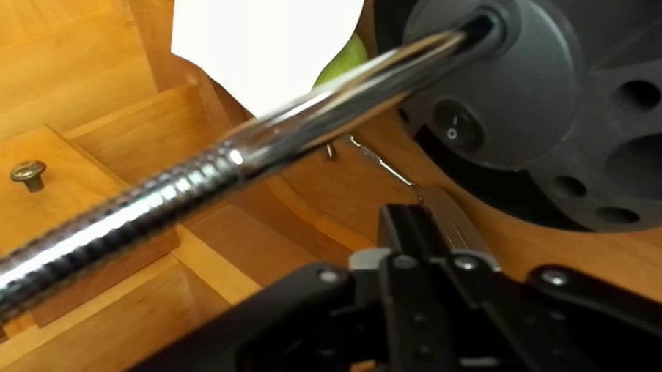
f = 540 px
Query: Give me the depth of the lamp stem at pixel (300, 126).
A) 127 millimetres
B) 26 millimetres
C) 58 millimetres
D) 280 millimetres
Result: A
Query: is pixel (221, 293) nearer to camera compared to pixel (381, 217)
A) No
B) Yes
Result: A
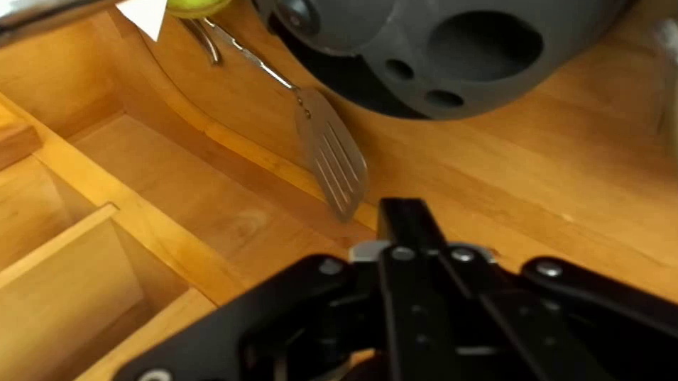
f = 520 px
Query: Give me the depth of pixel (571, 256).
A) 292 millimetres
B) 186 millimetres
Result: A
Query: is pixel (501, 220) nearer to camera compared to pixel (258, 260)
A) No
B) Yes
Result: B
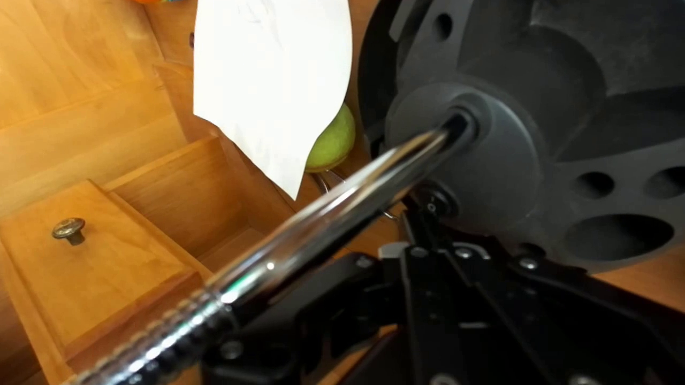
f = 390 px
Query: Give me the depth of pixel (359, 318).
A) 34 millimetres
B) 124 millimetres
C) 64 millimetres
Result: B
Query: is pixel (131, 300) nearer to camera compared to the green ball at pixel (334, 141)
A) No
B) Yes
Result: B
